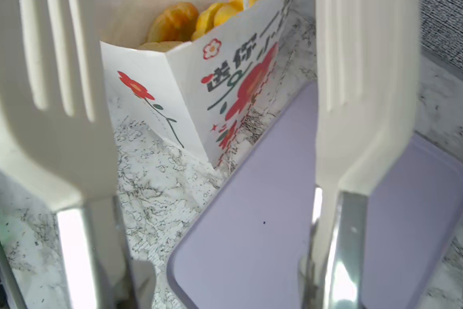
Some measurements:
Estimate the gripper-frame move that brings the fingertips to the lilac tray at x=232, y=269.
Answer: 0.6 cm to the right, then 24.7 cm down, then 18.3 cm forward
